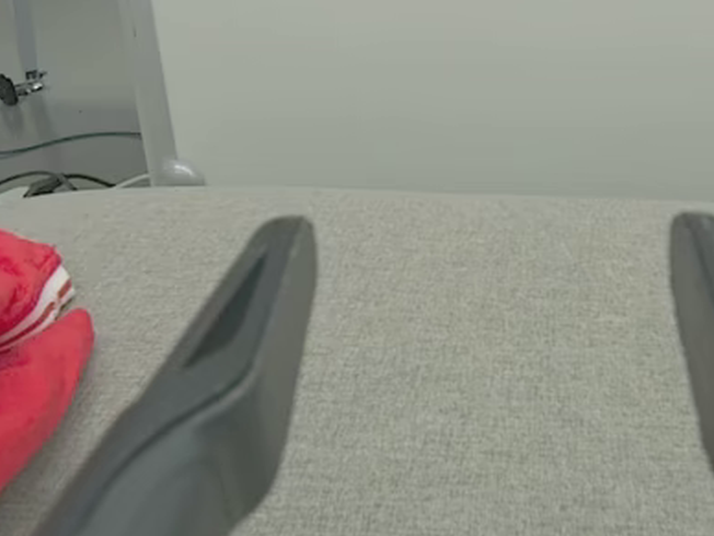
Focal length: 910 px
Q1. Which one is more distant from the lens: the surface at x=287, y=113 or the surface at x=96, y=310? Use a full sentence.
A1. Out of the surface at x=287, y=113 and the surface at x=96, y=310, the one further from the camera is the surface at x=287, y=113.

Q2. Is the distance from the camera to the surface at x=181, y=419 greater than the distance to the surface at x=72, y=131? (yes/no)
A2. No

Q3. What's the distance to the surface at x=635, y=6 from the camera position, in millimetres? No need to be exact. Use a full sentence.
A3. Looking through the camera, the surface at x=635, y=6 is about 616 mm away.

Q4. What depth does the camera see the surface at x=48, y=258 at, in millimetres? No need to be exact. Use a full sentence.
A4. The surface at x=48, y=258 lies at roughly 400 mm from the camera.

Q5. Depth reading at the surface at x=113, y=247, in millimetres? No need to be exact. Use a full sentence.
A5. The image puts the surface at x=113, y=247 at a depth of 449 mm.

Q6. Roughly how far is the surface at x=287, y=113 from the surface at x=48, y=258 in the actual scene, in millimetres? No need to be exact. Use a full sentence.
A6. The surface at x=48, y=258 lies at a distance from the surface at x=287, y=113 of about 367 mm.

